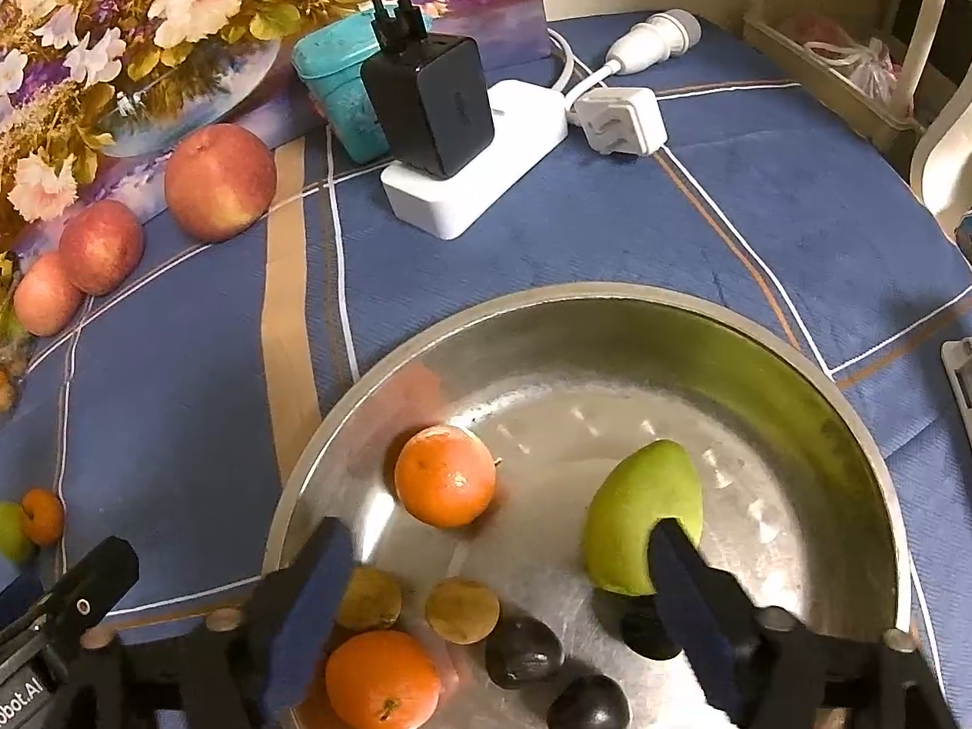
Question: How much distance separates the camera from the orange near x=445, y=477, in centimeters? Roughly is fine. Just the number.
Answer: 16

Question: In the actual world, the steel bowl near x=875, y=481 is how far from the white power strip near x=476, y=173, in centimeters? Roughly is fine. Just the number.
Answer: 23

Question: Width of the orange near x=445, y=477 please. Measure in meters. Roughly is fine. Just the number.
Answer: 0.04

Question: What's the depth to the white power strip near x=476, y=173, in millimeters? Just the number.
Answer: 220

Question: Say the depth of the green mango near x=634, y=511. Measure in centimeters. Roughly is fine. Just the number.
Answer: 14

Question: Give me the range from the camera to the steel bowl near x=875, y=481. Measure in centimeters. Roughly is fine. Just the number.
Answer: 13

